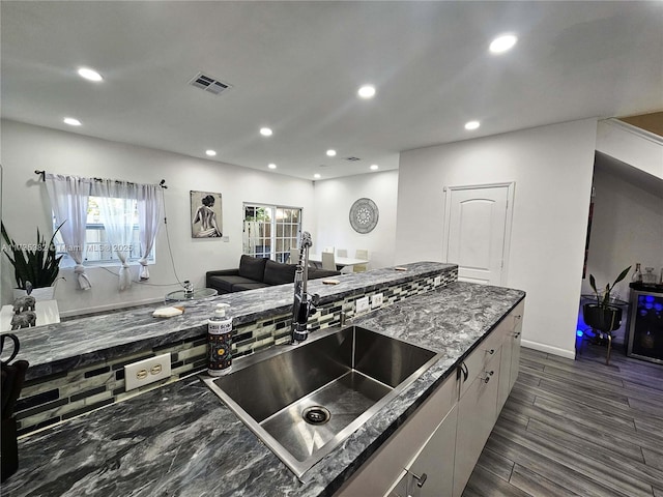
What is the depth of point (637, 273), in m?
3.137
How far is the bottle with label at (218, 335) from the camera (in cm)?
87.7
